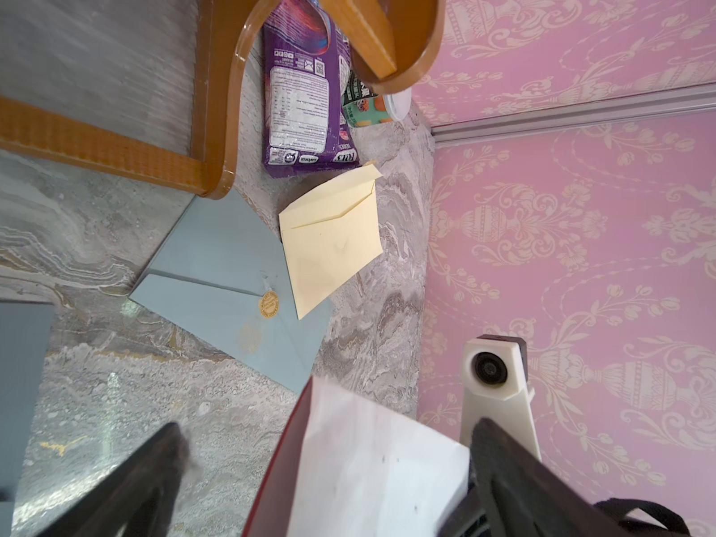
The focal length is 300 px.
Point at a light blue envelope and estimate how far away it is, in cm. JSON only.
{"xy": [212, 271], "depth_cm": 24.1}
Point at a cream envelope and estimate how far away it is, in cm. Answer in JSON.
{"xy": [328, 224], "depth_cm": 37.0}
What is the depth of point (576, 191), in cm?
61.3
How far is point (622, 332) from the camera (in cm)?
57.2
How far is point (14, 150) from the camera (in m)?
0.133
